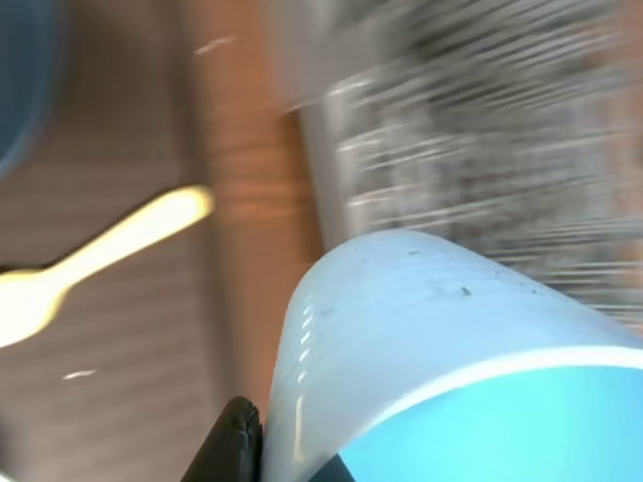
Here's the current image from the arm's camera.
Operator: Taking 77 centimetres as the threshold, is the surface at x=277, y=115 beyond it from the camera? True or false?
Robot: False
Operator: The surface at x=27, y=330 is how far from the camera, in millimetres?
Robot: The depth is 255 millimetres.
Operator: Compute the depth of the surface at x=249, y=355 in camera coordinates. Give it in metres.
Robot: It's about 0.361 metres away.
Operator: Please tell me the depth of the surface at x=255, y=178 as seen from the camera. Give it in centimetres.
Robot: That's 37.8 centimetres.
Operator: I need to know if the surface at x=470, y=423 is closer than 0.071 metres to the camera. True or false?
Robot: False
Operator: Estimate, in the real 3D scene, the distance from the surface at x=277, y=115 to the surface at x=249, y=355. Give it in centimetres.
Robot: The distance is about 18.2 centimetres.
